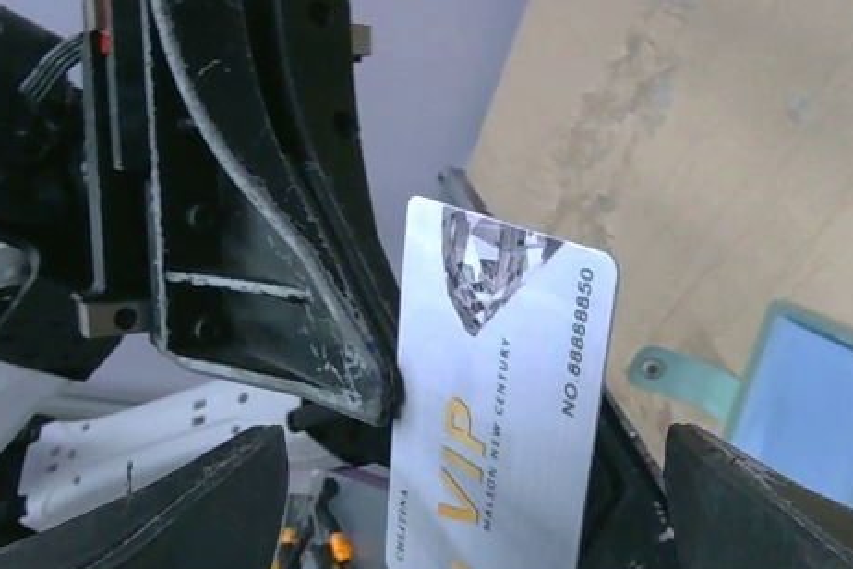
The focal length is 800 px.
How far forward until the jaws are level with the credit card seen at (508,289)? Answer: Approx. 14 mm.
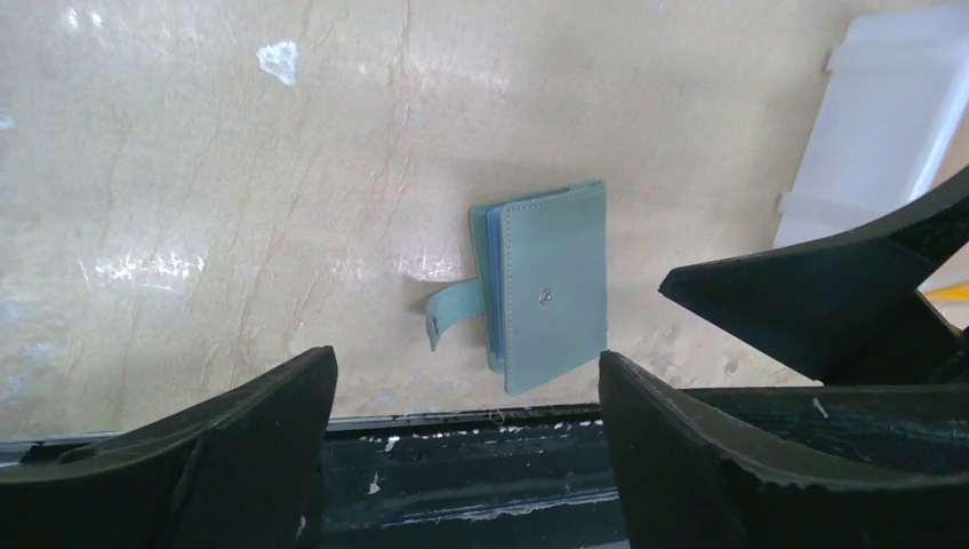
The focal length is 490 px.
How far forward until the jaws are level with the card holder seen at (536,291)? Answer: Approx. 82 mm.
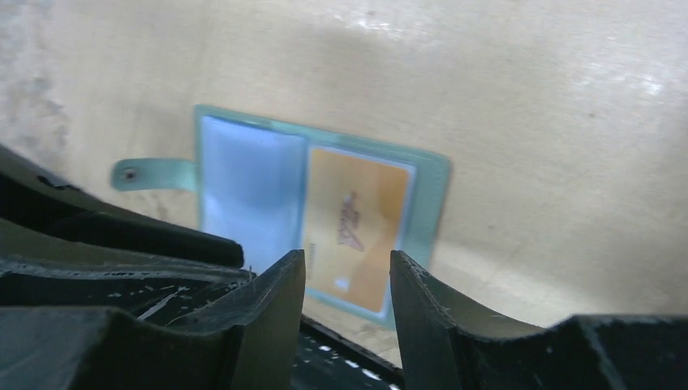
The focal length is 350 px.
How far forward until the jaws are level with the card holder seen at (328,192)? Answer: Approx. 56 mm.
